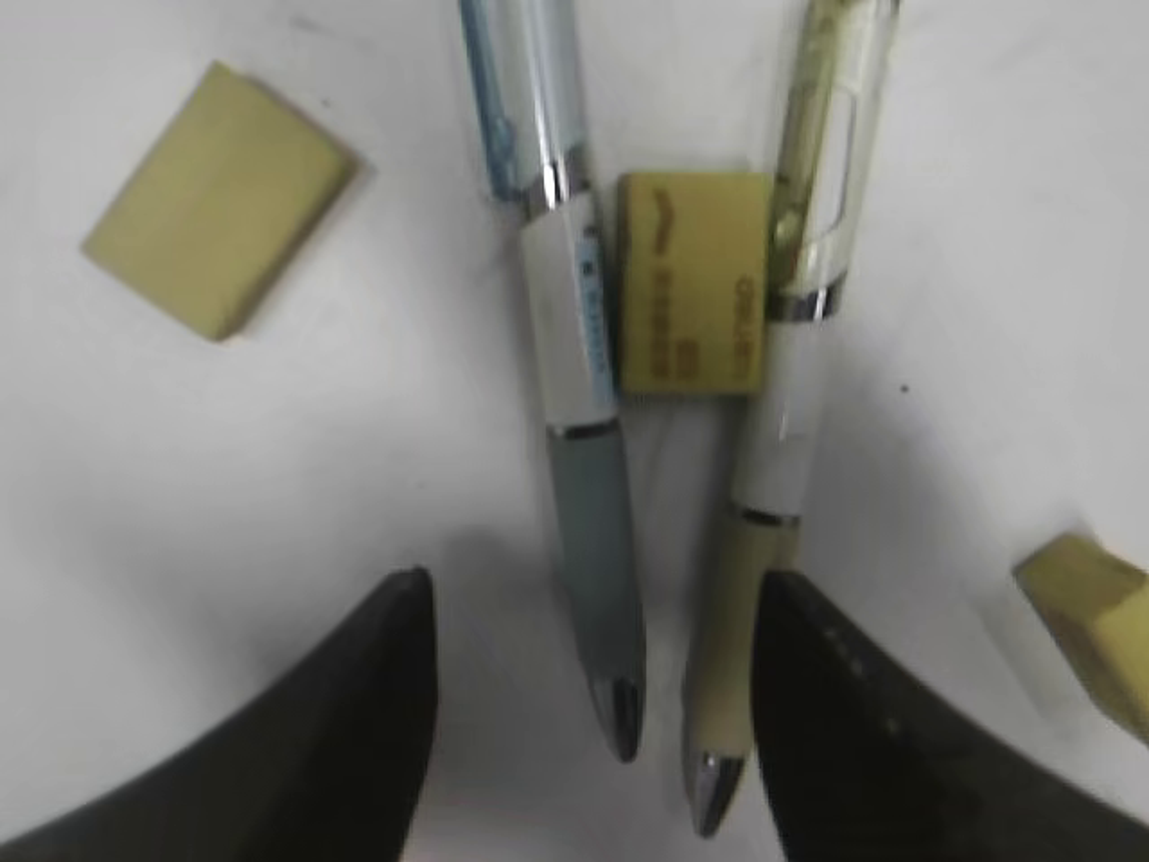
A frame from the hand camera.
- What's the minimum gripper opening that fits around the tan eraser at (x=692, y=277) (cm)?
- 2.3 cm.
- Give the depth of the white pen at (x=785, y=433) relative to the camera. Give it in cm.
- 14.4 cm.
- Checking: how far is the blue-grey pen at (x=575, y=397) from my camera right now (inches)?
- 5.4 in.
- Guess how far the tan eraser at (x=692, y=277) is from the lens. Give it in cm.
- 13.6 cm.
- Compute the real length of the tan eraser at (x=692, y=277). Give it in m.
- 0.034 m.
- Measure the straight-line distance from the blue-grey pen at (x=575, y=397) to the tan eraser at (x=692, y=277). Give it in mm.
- 26 mm.
